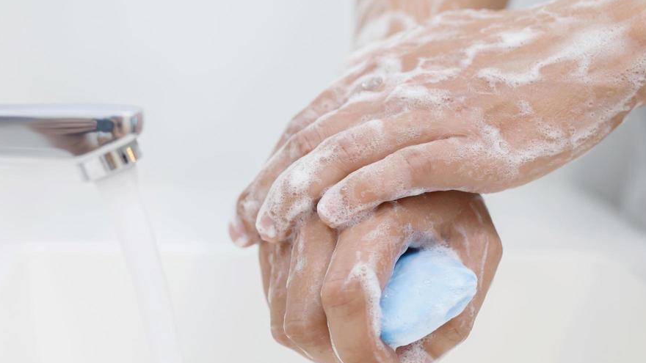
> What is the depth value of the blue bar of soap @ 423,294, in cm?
47
